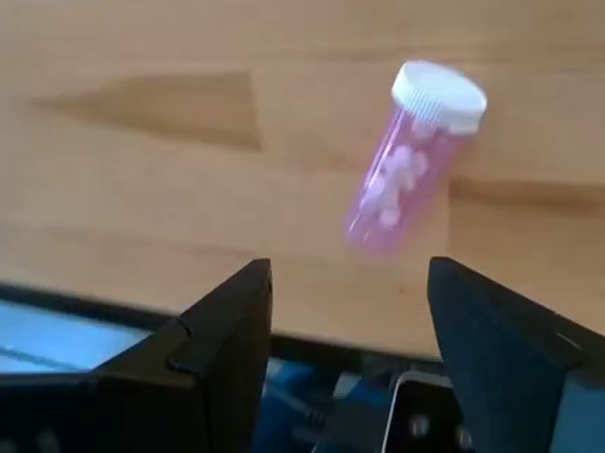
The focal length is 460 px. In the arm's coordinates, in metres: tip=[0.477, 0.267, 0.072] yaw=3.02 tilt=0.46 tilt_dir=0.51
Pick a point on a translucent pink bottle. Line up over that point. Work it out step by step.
Translucent pink bottle: at (439, 99)
Where the gripper would land: (413, 153)
Gap right in the picture ≈ 0.007 m
Gap up in the picture ≈ 0.027 m
Picture right, in the arm's axes = (cos(yaw), sin(yaw)) = (cos(3.02), sin(3.02)) = (-0.993, 0.121)
Picture up, in the arm's axes = (-sin(yaw), cos(yaw)) = (-0.121, -0.993)
Move = gap right × picture right + gap up × picture up = 0.007 × (-0.993, 0.121) + 0.027 × (-0.121, -0.993) = (-0.010, -0.026) m
New position = tip + move = (0.477, 0.267) + (-0.010, -0.026) = (0.467, 0.241) m
Distance to move = √((-0.010)² + (-0.026)²) = 0.028 m
Lined up before the move (within 0.02 m)? 0.028 ≥ 0.02, so no
